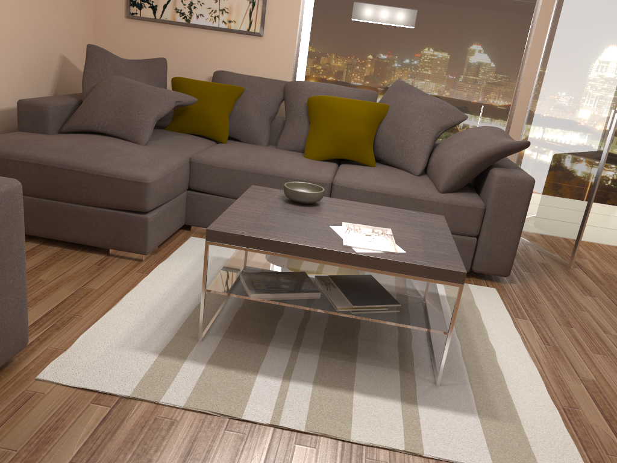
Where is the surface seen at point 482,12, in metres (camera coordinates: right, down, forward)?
(1.46, -1.84, 4.50)

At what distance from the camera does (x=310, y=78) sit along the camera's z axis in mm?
4843

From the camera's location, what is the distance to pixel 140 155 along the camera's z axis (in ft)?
11.1

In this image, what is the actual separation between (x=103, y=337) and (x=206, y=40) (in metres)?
3.28

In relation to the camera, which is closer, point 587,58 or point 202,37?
point 587,58

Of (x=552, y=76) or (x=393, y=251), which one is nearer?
(x=393, y=251)

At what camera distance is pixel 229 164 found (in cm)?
364

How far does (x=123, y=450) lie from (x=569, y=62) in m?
4.19

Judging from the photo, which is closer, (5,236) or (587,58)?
(5,236)

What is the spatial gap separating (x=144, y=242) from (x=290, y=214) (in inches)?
41.2

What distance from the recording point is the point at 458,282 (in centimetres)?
222

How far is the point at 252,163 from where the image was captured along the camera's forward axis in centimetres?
366

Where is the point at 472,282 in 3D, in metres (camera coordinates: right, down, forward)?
(1.11, 0.35, 3.63)

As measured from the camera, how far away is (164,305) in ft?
8.98

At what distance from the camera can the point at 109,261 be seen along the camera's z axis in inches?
125

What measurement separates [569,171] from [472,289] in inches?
58.4

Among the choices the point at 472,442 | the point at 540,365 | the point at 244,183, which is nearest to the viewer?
the point at 472,442

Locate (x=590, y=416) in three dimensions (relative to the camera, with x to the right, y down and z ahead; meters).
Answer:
(1.22, 0.80, 2.32)

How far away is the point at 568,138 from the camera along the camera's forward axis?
423 centimetres

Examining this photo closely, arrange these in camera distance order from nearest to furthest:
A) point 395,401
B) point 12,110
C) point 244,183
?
1. point 395,401
2. point 244,183
3. point 12,110

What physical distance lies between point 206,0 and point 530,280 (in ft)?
11.7

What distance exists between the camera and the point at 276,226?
2.43 m

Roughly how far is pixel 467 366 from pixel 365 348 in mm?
493
